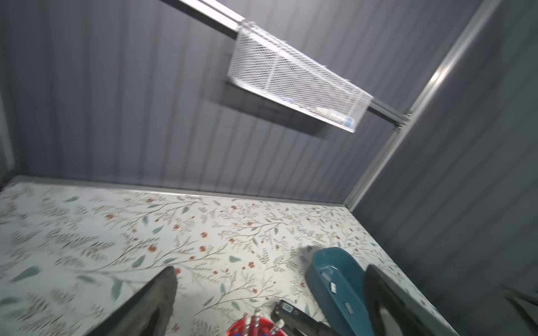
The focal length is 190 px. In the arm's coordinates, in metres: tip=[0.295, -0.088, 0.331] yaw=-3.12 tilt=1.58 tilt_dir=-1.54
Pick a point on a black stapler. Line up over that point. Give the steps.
Black stapler: pixel (301, 324)
Where the gripper would land: below the image
Offset right in the image ≈ 0.179 m
Offset up in the image ≈ 0.142 m
Image right, in the arm's axes = (cos(yaw), sin(yaw)) = (cos(-3.12), sin(-3.12)) = (-1.000, -0.022)
Image up, in the arm's axes = (-sin(yaw), cos(yaw)) = (0.022, -1.000)
Move = offset right × image right + offset up × image up = 0.179 × (-1.000, -0.022) + 0.142 × (0.022, -1.000) = (-0.176, -0.146) m
Target = tip + move = (0.295, -0.088) + (-0.176, -0.146) = (0.119, -0.234) m
Distance to move = √((-0.176)² + (-0.146)²) = 0.229 m
Lined up already (within 0.02 m)? 0.229 ≥ 0.02, so no
